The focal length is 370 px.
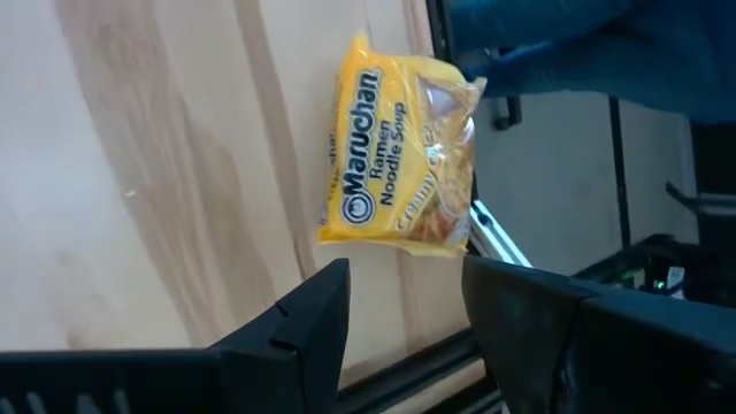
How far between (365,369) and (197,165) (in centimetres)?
18.8

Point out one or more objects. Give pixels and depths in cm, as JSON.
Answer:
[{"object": "desk", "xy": [151, 173], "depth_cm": 20.9}]

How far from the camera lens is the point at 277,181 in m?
0.243

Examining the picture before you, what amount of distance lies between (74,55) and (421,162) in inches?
7.89

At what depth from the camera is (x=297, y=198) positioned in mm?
249

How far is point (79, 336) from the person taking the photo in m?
0.197

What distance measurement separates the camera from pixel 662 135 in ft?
6.068

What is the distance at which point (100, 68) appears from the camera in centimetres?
19.5

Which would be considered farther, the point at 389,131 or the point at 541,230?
the point at 541,230

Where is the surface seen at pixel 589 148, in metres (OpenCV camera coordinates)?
(0.936, -0.265, 1.587)

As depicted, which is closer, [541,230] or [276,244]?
[276,244]

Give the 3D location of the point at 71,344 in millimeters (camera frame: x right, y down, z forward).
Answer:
(-159, 71, 195)

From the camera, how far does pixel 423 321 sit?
12.01 inches

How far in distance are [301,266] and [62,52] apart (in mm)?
175

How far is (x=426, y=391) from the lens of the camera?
0.294 meters

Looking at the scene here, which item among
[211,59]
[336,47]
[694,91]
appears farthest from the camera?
[694,91]

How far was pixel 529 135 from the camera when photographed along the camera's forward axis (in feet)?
4.596

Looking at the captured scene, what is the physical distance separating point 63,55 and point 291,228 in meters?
0.151
